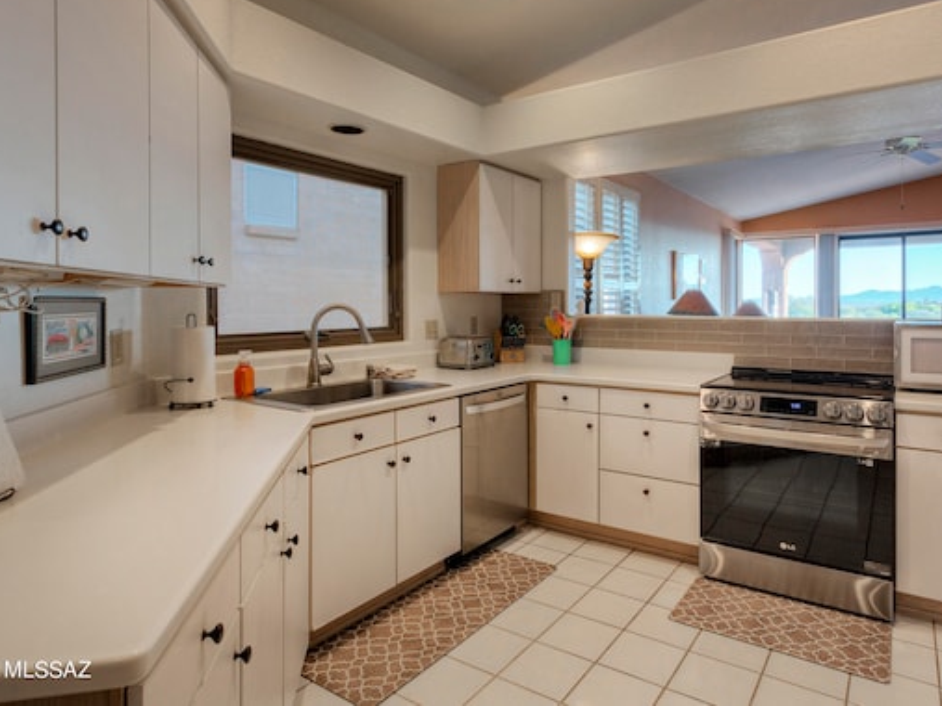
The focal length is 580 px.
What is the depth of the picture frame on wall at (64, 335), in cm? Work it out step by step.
Opposite edges: (47, 295), (47, 382)
True span ≈ 24.6 cm
Span in pixels = 382 − 295 = 87 px
Distance = focal length × true span / span in pixels = 580 × 24.6 / 87 = 164.0 cm
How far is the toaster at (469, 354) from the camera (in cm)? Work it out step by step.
Opposite edges: (436, 352), (494, 352)
True span ≈ 34.4 cm
Span in pixels = 494 − 436 = 58 px
Distance = focal length × true span / span in pixels = 580 × 34.4 / 58 = 344.0 cm
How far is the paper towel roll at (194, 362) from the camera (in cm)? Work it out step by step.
Opposite edges: (190, 326), (191, 406)
True span ≈ 29.3 cm
Span in pixels = √((191 − 190)² + (406 − 326)²) = 80 px
Distance = focal length × true span / span in pixels = 580 × 29.3 / 80 = 212.4 cm
